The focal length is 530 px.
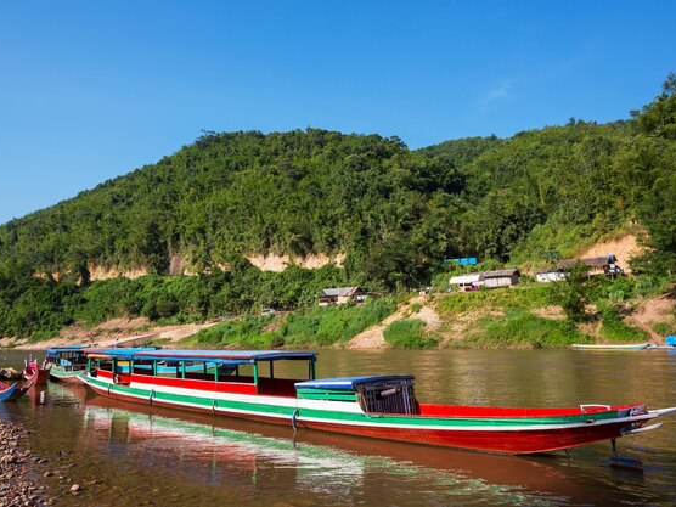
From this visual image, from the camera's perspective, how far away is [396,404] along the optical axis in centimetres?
1790

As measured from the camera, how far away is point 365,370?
39.0 meters

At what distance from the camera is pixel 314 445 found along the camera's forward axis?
58.3 ft

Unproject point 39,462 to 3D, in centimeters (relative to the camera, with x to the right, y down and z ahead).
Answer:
(-900, 631, 1577)

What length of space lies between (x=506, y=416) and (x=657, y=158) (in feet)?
223

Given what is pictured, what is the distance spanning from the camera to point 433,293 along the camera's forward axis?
70437 millimetres

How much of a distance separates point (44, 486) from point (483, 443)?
38.5 ft

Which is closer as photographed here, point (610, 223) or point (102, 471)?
point (102, 471)

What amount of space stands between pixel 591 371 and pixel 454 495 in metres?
24.8

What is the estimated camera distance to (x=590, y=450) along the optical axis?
15.7 metres

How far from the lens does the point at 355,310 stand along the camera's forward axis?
74.5 meters

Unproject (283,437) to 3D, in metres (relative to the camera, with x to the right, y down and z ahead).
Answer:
(-1.97, 6.66, 19.20)

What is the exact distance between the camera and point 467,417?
15.1 m

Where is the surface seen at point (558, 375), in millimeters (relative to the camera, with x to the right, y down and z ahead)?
(13305, 7346, 32443)

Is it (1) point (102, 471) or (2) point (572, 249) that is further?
(2) point (572, 249)

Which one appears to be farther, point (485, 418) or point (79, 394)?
point (79, 394)

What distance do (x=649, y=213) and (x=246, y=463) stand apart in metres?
59.3

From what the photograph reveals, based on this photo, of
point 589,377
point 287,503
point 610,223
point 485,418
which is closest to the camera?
point 287,503

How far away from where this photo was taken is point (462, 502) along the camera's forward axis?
1191 cm

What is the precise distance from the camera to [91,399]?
30642 mm

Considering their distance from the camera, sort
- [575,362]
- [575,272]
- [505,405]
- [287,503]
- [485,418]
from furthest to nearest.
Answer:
[575,272], [575,362], [505,405], [485,418], [287,503]

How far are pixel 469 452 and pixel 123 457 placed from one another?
1079 centimetres

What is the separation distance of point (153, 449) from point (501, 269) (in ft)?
218
